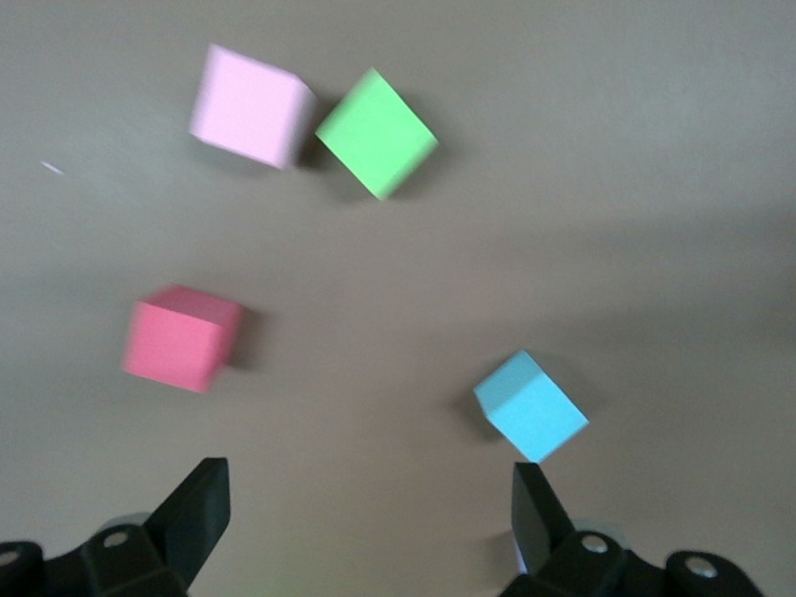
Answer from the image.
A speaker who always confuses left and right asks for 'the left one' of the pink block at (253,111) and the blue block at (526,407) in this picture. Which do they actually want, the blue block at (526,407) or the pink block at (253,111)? The blue block.
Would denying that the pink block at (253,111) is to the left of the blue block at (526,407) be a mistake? Yes.
